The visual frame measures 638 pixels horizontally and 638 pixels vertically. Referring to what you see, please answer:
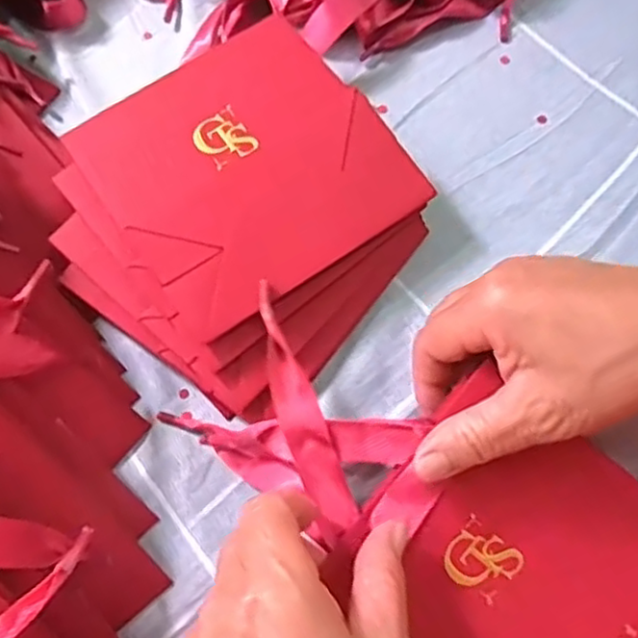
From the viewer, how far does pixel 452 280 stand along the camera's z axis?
372 mm

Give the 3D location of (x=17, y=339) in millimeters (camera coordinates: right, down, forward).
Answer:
(-134, 9, 294)

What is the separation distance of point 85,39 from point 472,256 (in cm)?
28.9

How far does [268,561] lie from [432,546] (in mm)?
89

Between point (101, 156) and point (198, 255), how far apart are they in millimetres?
80

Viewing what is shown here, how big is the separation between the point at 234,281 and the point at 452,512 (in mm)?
143

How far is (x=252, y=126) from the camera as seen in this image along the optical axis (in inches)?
13.86

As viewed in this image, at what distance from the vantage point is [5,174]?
0.370 metres

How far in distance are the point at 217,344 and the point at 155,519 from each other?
9.1cm

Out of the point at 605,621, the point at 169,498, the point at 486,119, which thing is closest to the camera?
the point at 605,621

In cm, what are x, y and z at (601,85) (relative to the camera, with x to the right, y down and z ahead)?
(16.2, -13.4, 39.8)

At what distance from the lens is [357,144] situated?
0.341m

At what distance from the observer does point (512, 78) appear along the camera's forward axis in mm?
406

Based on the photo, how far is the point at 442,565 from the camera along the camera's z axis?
28.4 centimetres

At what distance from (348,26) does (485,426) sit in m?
0.268

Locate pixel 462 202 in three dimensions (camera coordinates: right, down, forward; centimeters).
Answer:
(7.8, -6.3, 37.5)

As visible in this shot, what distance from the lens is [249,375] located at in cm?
32.7

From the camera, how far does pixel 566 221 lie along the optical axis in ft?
1.206

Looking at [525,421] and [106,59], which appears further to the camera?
[106,59]

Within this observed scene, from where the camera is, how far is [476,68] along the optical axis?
16.15 inches

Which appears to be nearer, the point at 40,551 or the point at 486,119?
the point at 40,551

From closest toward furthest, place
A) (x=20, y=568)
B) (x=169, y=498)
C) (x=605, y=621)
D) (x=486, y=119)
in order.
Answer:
(x=20, y=568)
(x=605, y=621)
(x=169, y=498)
(x=486, y=119)

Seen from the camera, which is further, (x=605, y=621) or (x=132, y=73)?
(x=132, y=73)
